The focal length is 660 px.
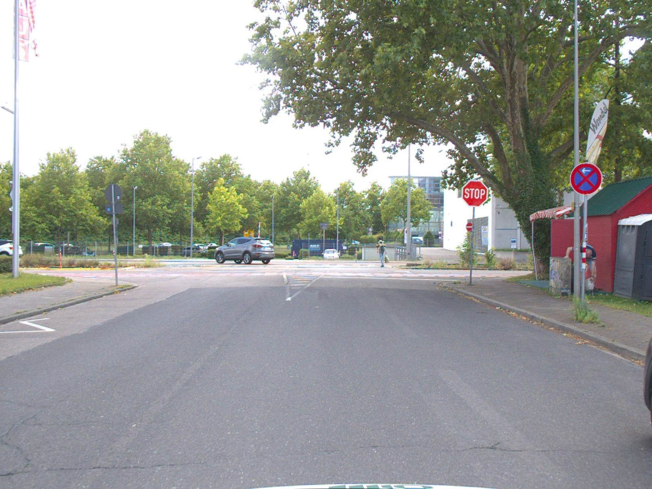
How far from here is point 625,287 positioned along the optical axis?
17.0 meters

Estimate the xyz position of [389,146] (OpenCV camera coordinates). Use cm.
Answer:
(275, -402, 2834)

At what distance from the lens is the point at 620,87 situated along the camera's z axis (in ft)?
85.8

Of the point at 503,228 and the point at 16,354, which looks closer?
the point at 16,354

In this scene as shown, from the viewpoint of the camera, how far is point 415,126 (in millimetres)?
27620

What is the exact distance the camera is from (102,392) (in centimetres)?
663

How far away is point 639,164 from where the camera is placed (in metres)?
25.4

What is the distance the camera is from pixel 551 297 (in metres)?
17.1

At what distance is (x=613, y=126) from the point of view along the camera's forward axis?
23.7 m

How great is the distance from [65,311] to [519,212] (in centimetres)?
1631

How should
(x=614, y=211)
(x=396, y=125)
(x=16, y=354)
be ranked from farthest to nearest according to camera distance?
1. (x=396, y=125)
2. (x=614, y=211)
3. (x=16, y=354)

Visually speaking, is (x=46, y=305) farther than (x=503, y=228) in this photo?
No

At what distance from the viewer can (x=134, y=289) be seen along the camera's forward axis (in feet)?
70.6

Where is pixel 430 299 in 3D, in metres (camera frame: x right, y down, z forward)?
(2.81, 1.41, 17.66)

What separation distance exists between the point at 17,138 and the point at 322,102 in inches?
430

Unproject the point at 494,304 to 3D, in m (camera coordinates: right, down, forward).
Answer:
(4.36, 1.48, 16.88)

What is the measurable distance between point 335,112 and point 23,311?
15.1 m

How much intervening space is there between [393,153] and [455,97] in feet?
20.9

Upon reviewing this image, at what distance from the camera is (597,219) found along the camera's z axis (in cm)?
1855

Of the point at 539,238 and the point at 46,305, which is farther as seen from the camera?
the point at 539,238

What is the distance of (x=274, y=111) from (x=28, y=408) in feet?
74.2

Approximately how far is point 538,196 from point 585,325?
1250cm

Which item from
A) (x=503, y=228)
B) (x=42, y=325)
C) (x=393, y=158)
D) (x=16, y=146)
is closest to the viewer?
(x=42, y=325)
